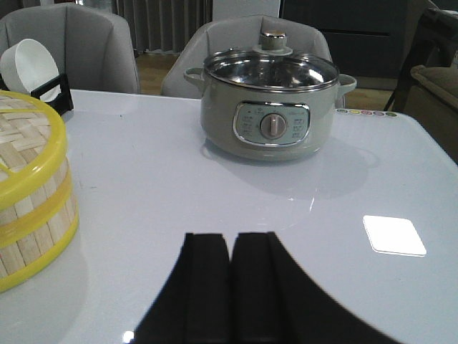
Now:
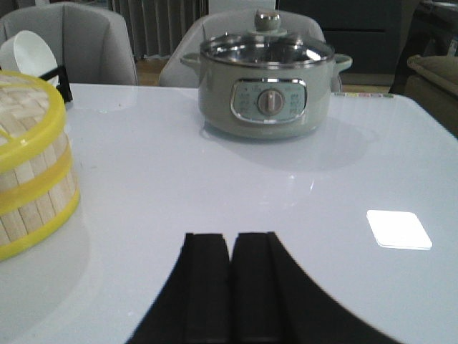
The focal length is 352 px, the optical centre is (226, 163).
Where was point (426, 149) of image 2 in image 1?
[428, 176]
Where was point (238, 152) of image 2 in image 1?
[239, 173]
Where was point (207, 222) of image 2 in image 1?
hidden
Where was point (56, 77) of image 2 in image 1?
[58, 86]
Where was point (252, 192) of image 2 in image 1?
[252, 220]
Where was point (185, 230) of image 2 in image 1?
hidden
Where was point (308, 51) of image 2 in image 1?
[313, 72]
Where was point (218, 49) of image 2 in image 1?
[222, 63]
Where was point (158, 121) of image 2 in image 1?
[159, 135]
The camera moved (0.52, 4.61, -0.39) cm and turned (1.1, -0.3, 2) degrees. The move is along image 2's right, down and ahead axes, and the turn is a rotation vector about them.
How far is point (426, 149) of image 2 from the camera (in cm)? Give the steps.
Match in image 1: (428, 176)
Lens distortion: small
Corrected for the turn = (428, 176) rotated by (-1.1, 0.3, -2) degrees = (431, 176)
Shift in y = 176 - 149 = 27 px
Pixels from centre = 176 - 163 = 13 px
Depth = (focal length · move down - pixels from centre · move ahead) / shift = (352 · 4.61 - 13 · (-0.39)) / 27 = (1622.72 - (-5.07)) / 27 = 1627.79 / 27 = 60.3 cm
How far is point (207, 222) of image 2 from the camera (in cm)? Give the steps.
Match in image 1: hidden, so can't triangulate
Estimated depth ≈ 42.9 cm
